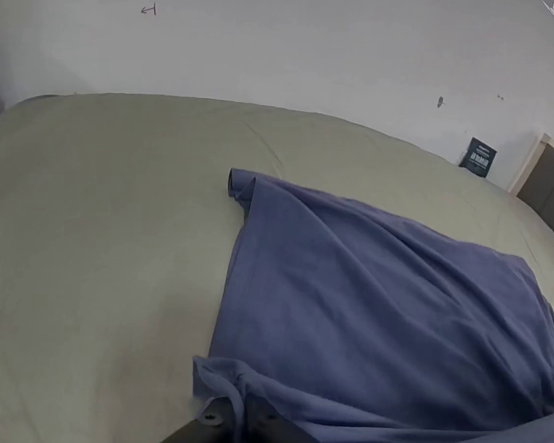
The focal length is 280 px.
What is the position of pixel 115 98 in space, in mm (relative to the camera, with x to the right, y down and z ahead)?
(-428, -370, 651)

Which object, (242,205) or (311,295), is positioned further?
(242,205)

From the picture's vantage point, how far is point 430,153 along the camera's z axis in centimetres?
88.4

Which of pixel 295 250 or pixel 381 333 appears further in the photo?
pixel 295 250

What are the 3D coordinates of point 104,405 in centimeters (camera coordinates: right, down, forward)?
(-11.9, 12.5, 13.7)

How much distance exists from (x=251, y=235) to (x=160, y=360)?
145 mm

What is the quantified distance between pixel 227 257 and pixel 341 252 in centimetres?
11.3

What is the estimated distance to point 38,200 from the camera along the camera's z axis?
275 mm

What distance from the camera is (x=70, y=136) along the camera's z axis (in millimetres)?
426

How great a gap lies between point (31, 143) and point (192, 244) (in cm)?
44.2

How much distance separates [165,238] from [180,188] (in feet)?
0.316

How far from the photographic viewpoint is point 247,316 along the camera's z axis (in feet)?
0.714

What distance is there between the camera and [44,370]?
13.8 centimetres

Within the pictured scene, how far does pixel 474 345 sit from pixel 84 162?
0.573 meters

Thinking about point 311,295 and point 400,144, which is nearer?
point 311,295

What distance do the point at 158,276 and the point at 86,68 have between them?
896 millimetres

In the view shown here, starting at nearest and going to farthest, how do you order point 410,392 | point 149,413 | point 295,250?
point 149,413 < point 410,392 < point 295,250

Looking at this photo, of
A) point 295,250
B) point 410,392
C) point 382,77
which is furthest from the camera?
point 382,77

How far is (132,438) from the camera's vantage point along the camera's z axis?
0.415 ft

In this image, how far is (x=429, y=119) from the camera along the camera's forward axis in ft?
2.996

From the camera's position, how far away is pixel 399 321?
0.786 feet

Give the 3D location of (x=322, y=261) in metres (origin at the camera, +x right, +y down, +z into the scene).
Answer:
(0.045, 0.038, 0.264)

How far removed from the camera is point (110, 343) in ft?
0.568
